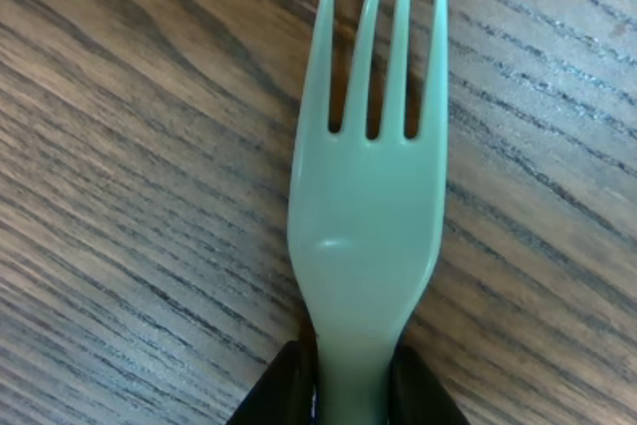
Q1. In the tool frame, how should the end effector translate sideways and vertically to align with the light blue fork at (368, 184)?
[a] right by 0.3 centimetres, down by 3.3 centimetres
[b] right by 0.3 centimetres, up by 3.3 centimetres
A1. b

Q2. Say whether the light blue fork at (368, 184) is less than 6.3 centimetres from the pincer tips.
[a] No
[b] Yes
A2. b

